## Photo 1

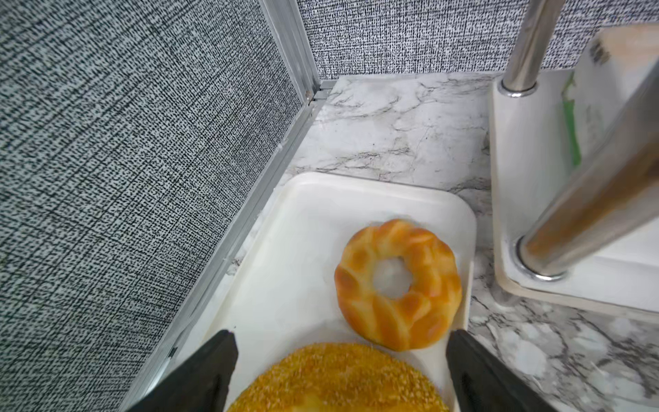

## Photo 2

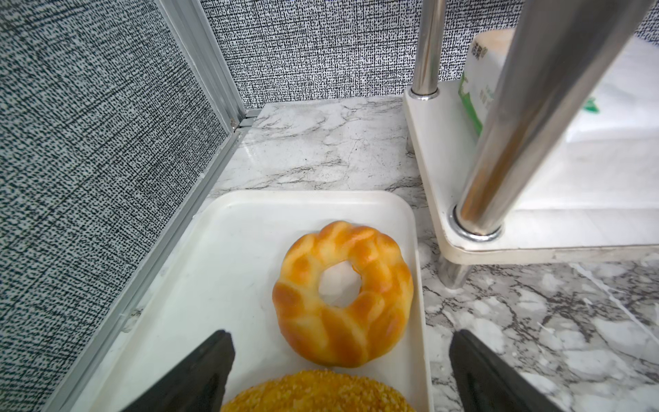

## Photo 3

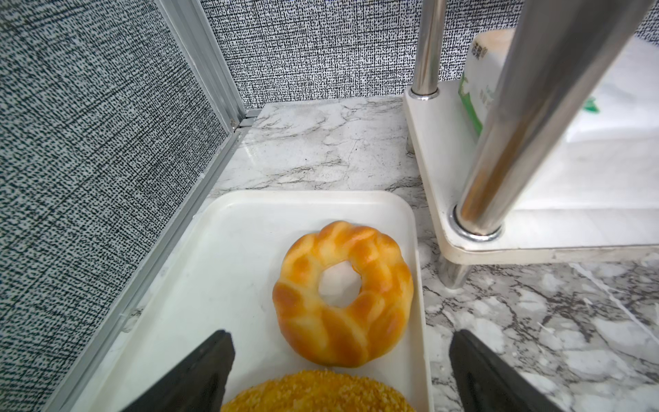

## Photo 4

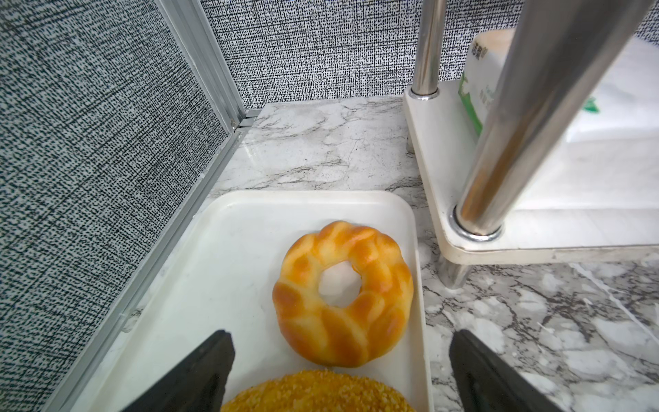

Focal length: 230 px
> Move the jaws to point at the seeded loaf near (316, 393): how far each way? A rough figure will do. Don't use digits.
Left: one centimetre; down: five centimetres
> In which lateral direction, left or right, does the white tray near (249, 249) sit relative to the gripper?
Left
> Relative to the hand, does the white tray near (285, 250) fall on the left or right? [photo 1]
Left
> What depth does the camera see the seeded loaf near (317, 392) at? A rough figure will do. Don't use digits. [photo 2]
Twelve centimetres
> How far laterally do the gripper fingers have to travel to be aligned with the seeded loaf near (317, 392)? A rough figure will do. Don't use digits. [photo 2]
Left: one centimetre
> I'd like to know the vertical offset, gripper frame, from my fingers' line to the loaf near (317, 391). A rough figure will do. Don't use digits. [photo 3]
Down: four centimetres
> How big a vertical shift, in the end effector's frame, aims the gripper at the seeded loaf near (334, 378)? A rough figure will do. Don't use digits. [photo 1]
Down: six centimetres
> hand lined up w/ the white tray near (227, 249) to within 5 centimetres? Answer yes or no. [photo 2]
No
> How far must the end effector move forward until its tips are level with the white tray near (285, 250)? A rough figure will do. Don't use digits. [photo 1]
Fifteen centimetres
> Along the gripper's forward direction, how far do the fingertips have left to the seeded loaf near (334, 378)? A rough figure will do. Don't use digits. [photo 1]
Two centimetres
